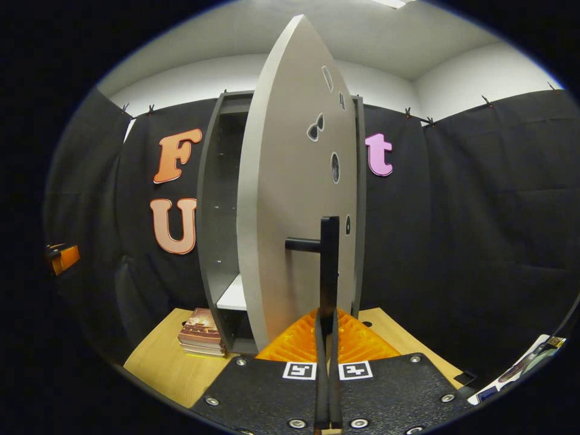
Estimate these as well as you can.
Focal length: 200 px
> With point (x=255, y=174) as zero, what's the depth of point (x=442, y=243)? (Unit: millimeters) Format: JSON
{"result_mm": 528}
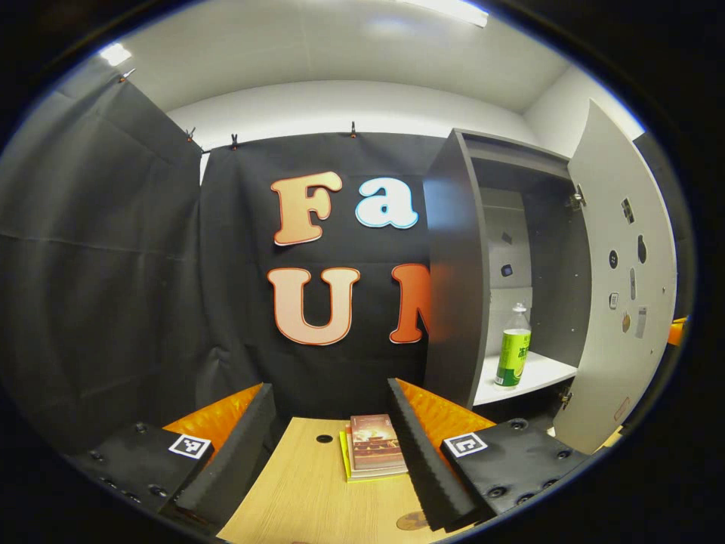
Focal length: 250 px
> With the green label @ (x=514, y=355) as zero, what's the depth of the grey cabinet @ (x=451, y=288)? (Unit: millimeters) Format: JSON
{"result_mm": 136}
